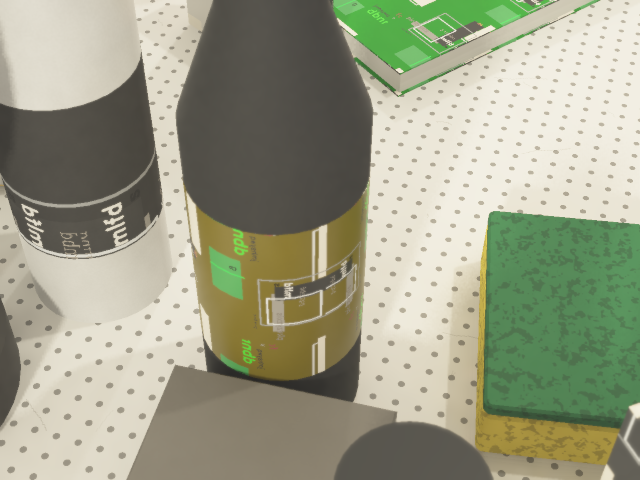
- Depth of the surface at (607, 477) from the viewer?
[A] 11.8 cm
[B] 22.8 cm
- B
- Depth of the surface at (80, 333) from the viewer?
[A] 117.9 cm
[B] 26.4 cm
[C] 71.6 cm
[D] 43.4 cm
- D
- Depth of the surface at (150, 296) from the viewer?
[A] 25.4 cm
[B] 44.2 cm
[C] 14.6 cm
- B
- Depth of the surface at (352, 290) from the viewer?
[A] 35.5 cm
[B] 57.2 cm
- A
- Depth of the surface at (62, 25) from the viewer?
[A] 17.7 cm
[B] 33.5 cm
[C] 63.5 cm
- B
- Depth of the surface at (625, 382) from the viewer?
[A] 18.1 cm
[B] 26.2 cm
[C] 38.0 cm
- C
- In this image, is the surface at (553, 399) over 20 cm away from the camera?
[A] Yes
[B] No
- A
